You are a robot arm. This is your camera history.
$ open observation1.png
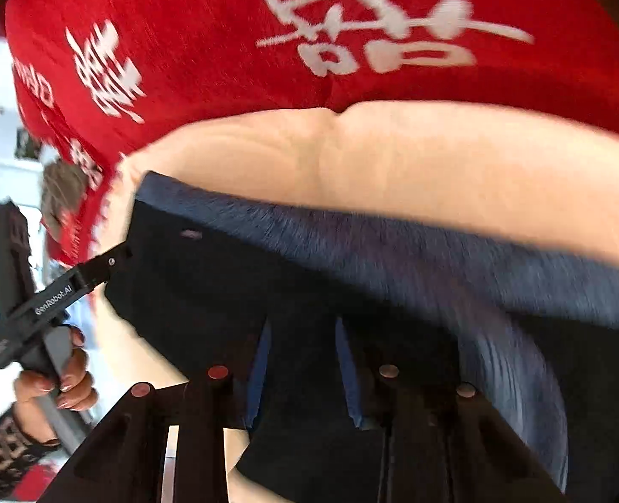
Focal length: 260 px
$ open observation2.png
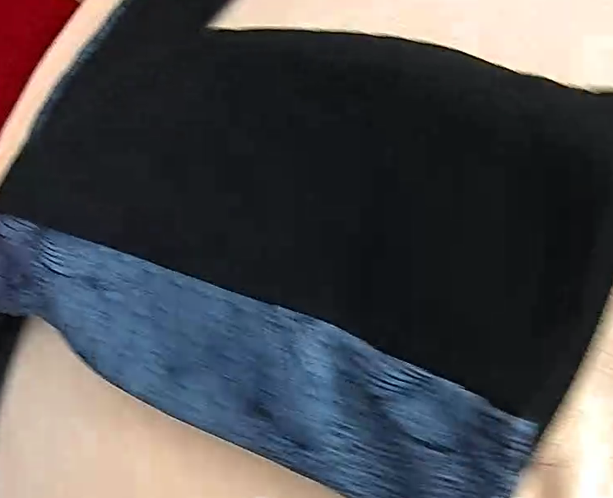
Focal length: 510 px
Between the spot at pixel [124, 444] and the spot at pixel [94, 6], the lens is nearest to the spot at pixel [124, 444].
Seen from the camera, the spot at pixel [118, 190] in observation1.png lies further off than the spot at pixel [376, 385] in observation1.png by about 15.9 inches.
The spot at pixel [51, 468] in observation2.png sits 10.4 inches from the camera.
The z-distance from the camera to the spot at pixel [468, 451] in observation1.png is 1.7 inches.
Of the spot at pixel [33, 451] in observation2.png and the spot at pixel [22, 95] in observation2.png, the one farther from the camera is the spot at pixel [22, 95] in observation2.png.
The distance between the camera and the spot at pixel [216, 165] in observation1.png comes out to 10.5 inches.
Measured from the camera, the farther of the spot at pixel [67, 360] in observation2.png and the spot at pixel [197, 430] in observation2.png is the spot at pixel [67, 360] in observation2.png.
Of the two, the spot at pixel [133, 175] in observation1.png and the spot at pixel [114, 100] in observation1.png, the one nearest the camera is the spot at pixel [114, 100] in observation1.png.
